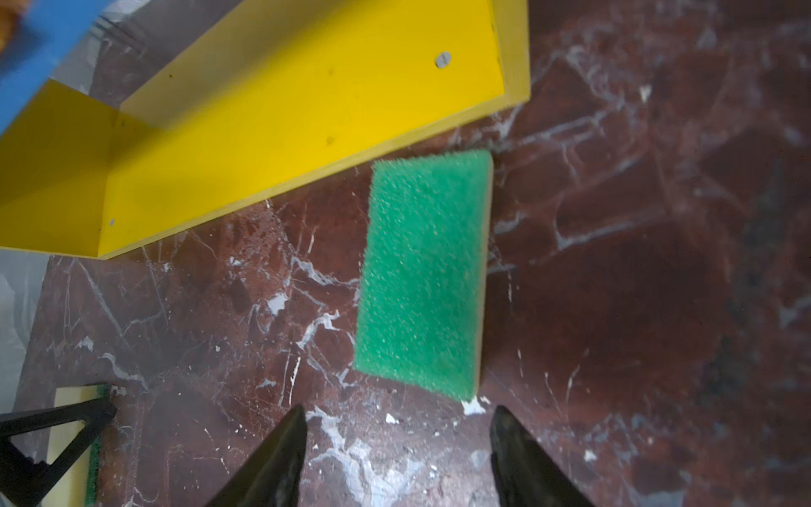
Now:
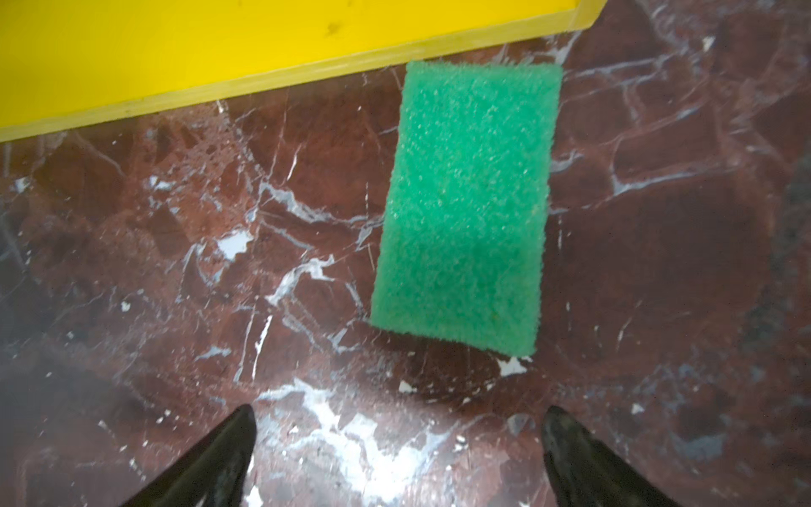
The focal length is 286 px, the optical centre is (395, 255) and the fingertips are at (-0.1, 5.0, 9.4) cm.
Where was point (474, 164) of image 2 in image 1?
[422, 239]
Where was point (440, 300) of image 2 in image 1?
[400, 351]
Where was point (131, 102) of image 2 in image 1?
[218, 209]
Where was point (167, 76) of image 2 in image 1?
[236, 189]
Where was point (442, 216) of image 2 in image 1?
[400, 283]
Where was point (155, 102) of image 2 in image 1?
[231, 206]
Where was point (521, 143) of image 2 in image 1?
[456, 219]
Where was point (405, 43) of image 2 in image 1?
[378, 143]
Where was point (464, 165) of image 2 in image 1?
[415, 240]
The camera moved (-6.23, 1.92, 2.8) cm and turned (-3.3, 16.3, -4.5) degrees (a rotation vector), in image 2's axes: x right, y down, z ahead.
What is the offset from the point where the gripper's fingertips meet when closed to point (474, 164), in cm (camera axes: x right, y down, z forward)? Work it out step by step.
In image 1: (422, 239)
Lens distortion: small
With the camera's turn undone = (422, 239) rotated by (3.3, -16.3, 4.5) degrees = (342, 221)
Shift in x = 342 − 474 = -132 px
Pixels from centre = 342 − 395 = -53 px
Depth = (focal length × move right − pixels from centre × move ahead) / shift = (286 × (-6.23) − (-53) × 2.8) / (-132) = (-1781.78 − (-148.4)) / (-132) = -1633.38 / (-132) = 12.4 cm
Right of the camera ≈ 3.4 cm
Down from the camera ≈ -3.7 cm
From the fingertips = (right, down, depth) − fingertips = (3.4, -3.7, 12.4) − (-0.1, 5.0, 9.4) = (3.5, -8.7, 3.0) cm
Between the fingers? no
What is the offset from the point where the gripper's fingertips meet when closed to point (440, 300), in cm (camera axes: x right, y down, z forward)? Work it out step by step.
In image 1: (400, 351)
Lens distortion: small
With the camera's turn undone = (400, 351) rotated by (3.3, -16.3, 4.5) degrees = (310, 333)
Shift in x = 310 − 440 = -130 px
Pixels from centre = 310 − 395 = -85 px
Depth = (focal length × move right − pixels from centre × move ahead) / shift = (286 × (-6.23) − (-85) × 2.8) / (-130) = (-1781.78 − (-238)) / (-130) = -1543.78 / (-130) = 11.9 cm
Right of the camera ≈ 1.9 cm
Down from the camera ≈ 1.7 cm
From the fingertips = (right, down, depth) − fingertips = (1.9, 1.7, 11.9) − (-0.1, 5.0, 9.4) = (2.0, -3.3, 2.5) cm
Between the fingers? no
